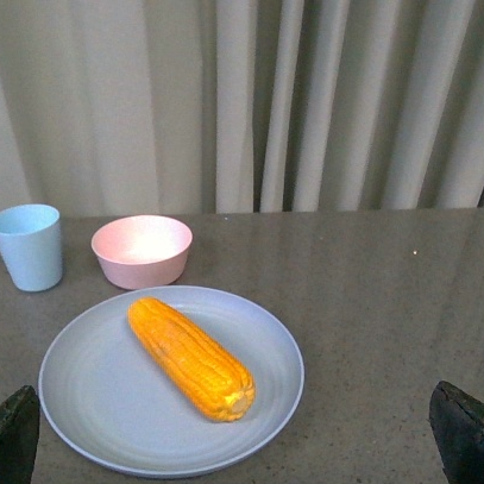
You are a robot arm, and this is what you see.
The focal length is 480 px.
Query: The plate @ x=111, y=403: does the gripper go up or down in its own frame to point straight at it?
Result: Down
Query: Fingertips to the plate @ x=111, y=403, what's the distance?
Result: About 31.8cm
